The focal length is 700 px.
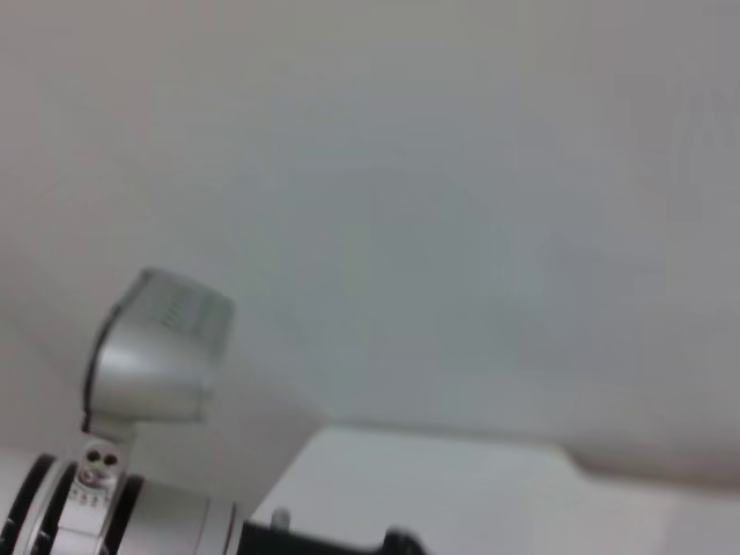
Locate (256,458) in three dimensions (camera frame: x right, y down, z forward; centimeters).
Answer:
(-17.6, 25.9, 101.6)

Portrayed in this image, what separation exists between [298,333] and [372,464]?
15.4 centimetres

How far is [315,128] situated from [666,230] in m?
0.22

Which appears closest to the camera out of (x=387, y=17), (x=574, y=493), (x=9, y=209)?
(x=387, y=17)

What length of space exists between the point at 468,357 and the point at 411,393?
0.365 feet

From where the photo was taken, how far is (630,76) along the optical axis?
30.9cm

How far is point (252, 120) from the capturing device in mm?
484

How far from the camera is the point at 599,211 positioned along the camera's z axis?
378mm

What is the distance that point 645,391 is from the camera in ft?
1.53

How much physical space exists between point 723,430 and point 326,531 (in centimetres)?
38.0

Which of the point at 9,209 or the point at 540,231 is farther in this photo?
the point at 9,209

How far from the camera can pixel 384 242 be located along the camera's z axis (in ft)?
1.66

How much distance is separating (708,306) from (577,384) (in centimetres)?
13.9

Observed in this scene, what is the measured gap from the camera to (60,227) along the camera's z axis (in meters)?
0.78

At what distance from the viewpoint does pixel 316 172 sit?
490mm

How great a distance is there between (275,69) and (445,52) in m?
0.13

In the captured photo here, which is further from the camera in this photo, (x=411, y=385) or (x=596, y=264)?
(x=411, y=385)

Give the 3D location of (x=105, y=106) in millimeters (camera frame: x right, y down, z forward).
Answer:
(-217, -137, 563)

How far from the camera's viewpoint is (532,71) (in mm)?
334

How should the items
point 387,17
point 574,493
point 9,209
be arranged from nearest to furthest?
1. point 387,17
2. point 574,493
3. point 9,209

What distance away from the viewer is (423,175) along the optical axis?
0.43 m

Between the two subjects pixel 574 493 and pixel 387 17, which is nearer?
pixel 387 17

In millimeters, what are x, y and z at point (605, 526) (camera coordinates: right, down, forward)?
(151, 165, 470)
